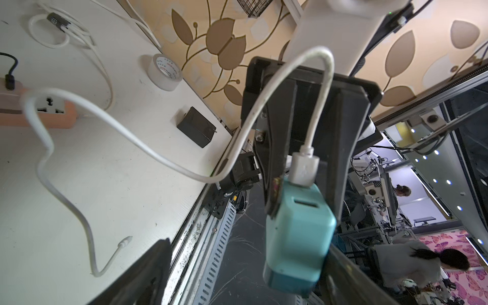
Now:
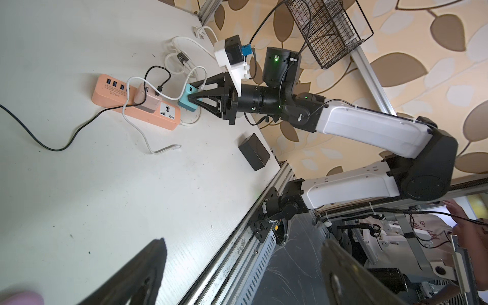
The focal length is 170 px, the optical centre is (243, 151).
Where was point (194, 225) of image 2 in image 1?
[132, 231]
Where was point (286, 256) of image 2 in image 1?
[248, 221]
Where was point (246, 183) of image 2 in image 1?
[194, 163]
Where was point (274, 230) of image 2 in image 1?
[233, 201]
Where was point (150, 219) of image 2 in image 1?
[62, 248]
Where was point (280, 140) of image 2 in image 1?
[228, 107]
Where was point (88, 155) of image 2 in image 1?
out of view
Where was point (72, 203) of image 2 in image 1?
out of view
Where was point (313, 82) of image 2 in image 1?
[248, 35]
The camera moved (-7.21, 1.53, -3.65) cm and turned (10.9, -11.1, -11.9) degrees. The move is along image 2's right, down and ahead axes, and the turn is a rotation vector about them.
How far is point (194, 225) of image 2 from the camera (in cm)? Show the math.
In image 1: (132, 231)
Lens distortion: small, but non-square pixels can throw off triangulation
Depth ≈ 36.6 cm
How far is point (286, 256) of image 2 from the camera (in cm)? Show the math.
In image 1: (248, 221)
Lens distortion: small, but non-square pixels can throw off triangulation
Depth ≈ 53.7 cm
